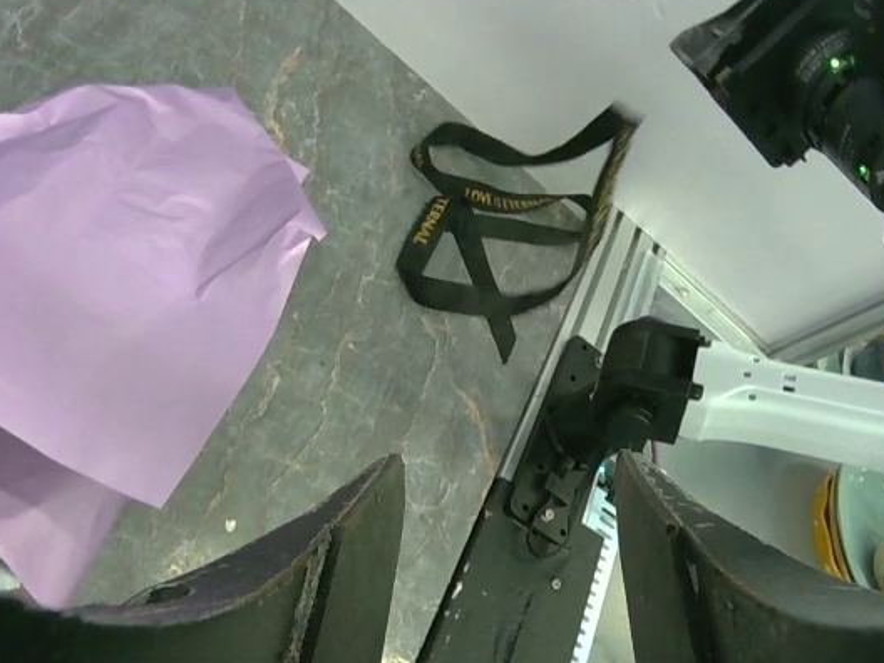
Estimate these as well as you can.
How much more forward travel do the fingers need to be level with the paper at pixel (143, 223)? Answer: Something like 0.217 m.
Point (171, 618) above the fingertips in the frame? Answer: No.
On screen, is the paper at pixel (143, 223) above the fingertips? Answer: Yes.
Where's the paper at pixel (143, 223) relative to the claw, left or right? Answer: Left!
